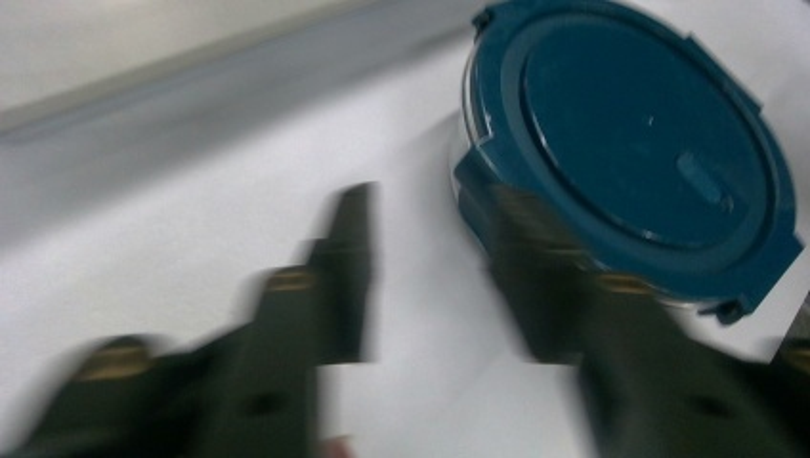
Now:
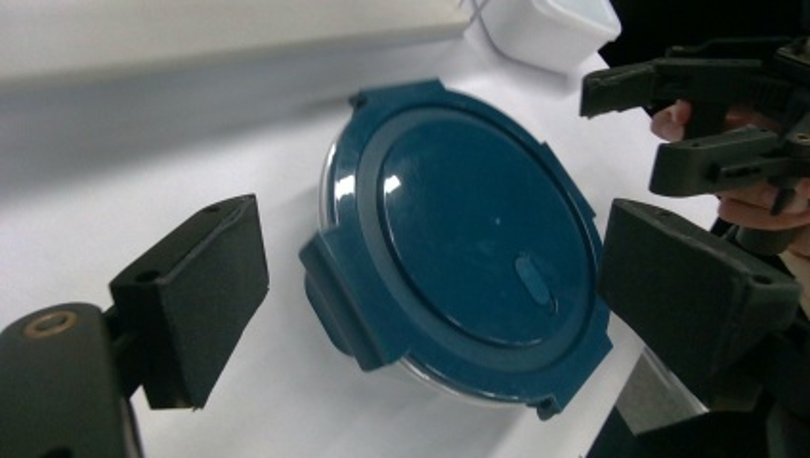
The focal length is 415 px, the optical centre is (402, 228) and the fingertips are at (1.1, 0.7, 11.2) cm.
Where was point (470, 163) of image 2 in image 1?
[610, 65]
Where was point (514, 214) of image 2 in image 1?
[668, 112]
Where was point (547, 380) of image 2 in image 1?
[730, 281]
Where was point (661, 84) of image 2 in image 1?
out of view
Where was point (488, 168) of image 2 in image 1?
[630, 69]
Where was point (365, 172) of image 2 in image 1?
[507, 85]
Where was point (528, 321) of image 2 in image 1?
[700, 222]
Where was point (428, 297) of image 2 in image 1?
[591, 202]
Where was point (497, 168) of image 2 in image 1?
[640, 68]
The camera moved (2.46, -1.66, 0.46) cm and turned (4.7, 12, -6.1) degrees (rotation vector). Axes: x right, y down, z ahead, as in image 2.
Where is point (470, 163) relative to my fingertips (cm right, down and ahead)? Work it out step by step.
In image 1: (610, 65)
Lens distortion: small
Corrected for the turn = (610, 65) rotated by (-4.7, -12, 6.1) degrees = (519, 130)
Shift in x = 519 - 470 = 49 px
Pixels from centre = 519 - 402 = 117 px
Depth = (focal length · move right - pixels from centre · move ahead) / shift = (415 · 2.46 - 117 · 0.46) / 49 = (1020.9 - 53.82) / 49 = 967.08 / 49 = 19.7 cm
Right of the camera = (x - centre x) · depth / focal length = (470 - 402) · 19.7 / 415 = 3.2 cm
Down from the camera = (y - centre y) · depth / focal length = (163 - 228) · 19.7 / 415 = -3.1 cm
Offset = (right, down, depth) - fingertips = (3.2, -3.1, 19.7) - (1.1, 0.7, 11.2) = (2.1, -3.8, 8.5) cm
Between the fingers? no
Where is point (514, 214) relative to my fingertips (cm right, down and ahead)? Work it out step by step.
In image 1: (668, 112)
Lens distortion: small
Corrected for the turn = (668, 112) rotated by (-4.7, -12, 6.1) degrees = (563, 179)
Shift in x = 563 - 514 = 49 px
Pixels from centre = 563 - 402 = 161 px
Depth = (focal length · move right - pixels from centre · move ahead) / shift = (415 · 2.46 - 161 · 0.46) / 49 = (1020.9 - 74.06) / 49 = 946.84 / 49 = 19.3 cm
Right of the camera = (x - centre x) · depth / focal length = (514 - 402) · 19.3 / 415 = 5.2 cm
Down from the camera = (y - centre y) · depth / focal length = (214 - 228) · 19.3 / 415 = -0.7 cm
Offset = (right, down, depth) - fingertips = (5.2, -0.7, 19.3) - (1.1, 0.7, 11.2) = (4.1, -1.4, 8.1) cm
Between the fingers? no
